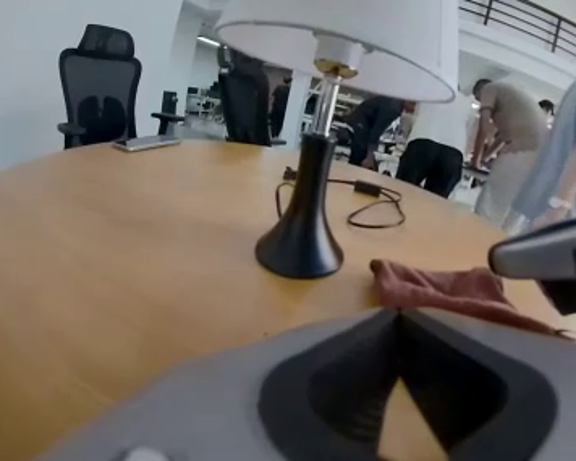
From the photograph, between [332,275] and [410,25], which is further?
[332,275]

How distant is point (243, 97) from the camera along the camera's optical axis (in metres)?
0.981

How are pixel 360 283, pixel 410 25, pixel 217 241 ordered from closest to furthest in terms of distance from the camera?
pixel 410 25
pixel 360 283
pixel 217 241

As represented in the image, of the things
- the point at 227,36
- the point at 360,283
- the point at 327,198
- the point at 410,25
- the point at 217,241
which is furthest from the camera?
the point at 327,198

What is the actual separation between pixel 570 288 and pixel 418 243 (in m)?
0.231

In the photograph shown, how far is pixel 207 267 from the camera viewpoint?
247mm

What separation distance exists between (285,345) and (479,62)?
3.933 meters

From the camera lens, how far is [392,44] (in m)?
0.092

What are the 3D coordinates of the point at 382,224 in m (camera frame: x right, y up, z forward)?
(0.151, 0.008, 0.378)

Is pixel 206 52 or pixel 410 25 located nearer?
pixel 410 25

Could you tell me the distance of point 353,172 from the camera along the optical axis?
26.61 inches

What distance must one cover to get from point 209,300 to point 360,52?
247 mm

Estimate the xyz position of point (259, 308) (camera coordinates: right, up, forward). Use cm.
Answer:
(-2.5, -6.3, 21.0)

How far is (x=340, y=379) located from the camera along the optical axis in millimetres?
75

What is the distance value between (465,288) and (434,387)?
18.3cm

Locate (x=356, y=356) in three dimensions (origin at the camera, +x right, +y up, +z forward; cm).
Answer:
(2.0, -4.4, 7.9)

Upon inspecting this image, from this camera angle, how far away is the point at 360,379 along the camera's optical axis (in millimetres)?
81

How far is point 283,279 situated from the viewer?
0.799 ft

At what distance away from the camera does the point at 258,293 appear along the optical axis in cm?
22.4

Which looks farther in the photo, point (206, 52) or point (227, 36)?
point (206, 52)

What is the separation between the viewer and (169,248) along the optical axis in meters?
0.265

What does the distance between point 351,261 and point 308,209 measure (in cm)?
8.5

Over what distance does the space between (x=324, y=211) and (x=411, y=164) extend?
1.256m
